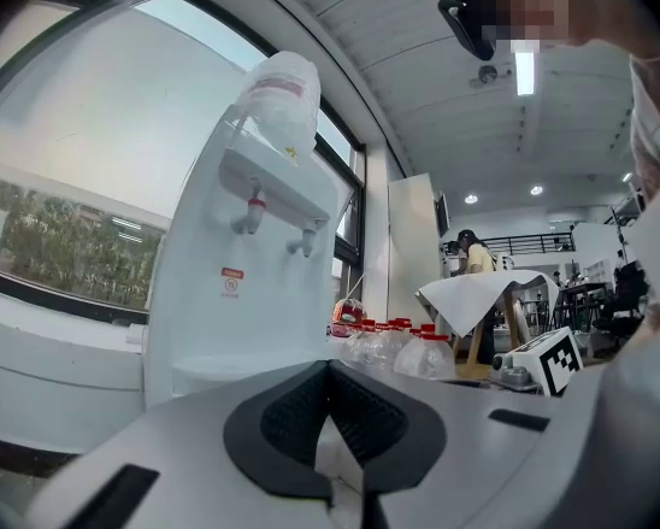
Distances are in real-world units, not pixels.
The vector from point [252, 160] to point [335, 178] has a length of 156.8 cm.
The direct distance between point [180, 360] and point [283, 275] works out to 20.7 cm.
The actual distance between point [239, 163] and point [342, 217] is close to 163.2 cm.
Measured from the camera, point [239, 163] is 22.9 cm away.
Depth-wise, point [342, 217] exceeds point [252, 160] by 156.8 cm.
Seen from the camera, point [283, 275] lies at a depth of 31.9 cm.
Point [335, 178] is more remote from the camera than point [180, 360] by 149.5 cm.
